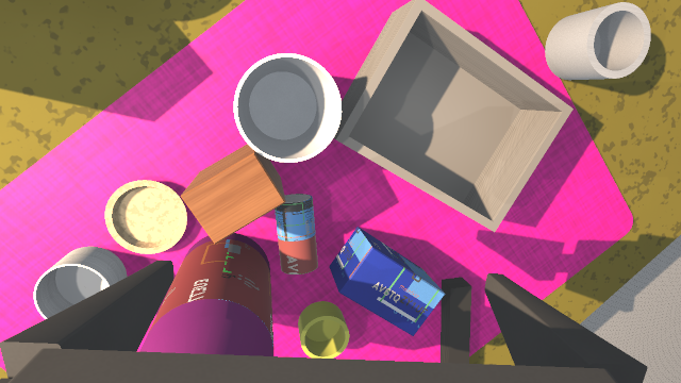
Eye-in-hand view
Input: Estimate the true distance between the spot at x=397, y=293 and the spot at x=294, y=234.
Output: about 7.8 cm
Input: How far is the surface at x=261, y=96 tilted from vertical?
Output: about 90°
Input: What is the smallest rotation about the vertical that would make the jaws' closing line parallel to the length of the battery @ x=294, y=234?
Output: about 84°
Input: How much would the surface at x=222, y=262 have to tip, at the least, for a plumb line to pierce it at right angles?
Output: about 90°
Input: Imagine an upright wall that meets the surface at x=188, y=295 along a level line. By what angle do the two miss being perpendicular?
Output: about 90°
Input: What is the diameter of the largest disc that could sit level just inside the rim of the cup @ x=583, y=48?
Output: about 3.6 cm
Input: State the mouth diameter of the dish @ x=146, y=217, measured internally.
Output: about 4.2 cm
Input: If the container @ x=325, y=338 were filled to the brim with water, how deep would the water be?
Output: about 1.9 cm
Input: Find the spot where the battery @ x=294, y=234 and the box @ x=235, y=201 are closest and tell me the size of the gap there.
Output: about 0.9 cm
